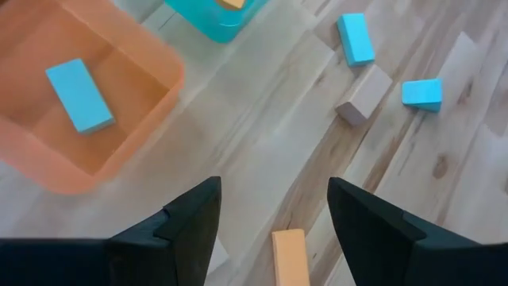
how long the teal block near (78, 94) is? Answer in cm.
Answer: 6.3 cm.
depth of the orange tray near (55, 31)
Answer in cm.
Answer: 23.6 cm.
